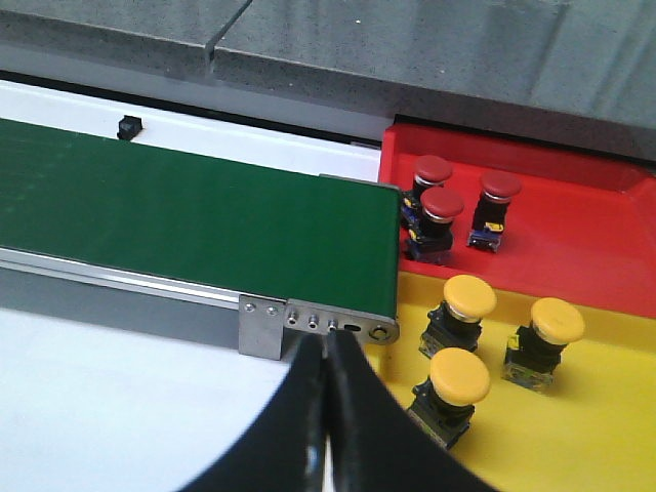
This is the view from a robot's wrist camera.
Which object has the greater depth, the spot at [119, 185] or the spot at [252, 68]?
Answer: The spot at [252, 68] is the farther one.
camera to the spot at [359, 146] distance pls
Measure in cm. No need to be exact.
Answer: Close to 64 cm.
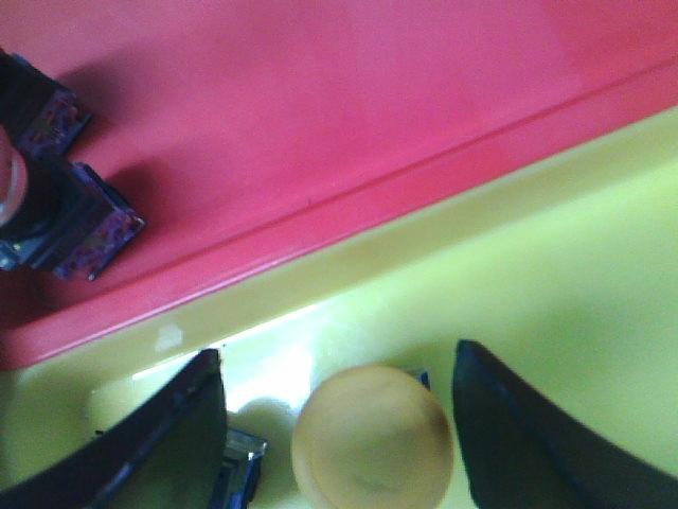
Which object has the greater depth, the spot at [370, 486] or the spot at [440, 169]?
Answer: The spot at [440, 169] is the farther one.
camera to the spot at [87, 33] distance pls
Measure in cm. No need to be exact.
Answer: Close to 24 cm.
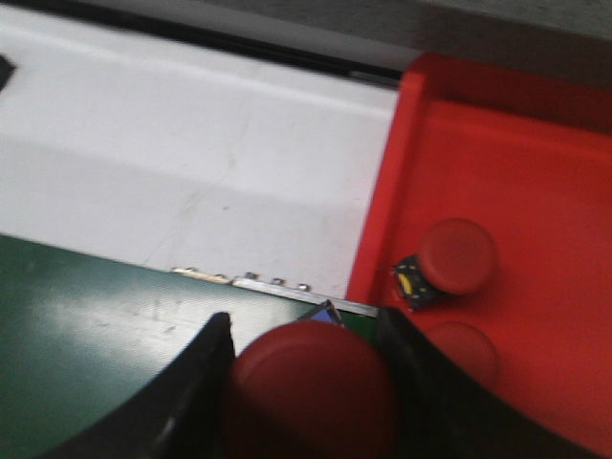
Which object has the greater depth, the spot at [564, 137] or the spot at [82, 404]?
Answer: The spot at [564, 137] is the farther one.
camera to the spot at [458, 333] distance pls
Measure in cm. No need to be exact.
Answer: Close to 22 cm.
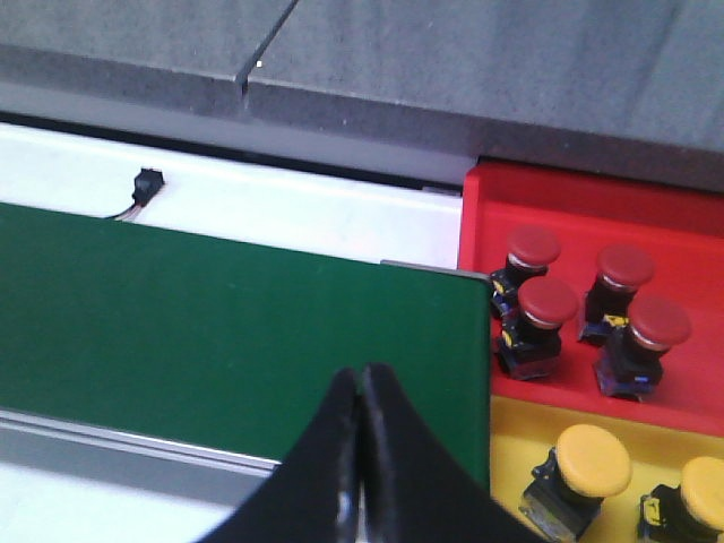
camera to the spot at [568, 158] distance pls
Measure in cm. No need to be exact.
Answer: Close to 49 cm.
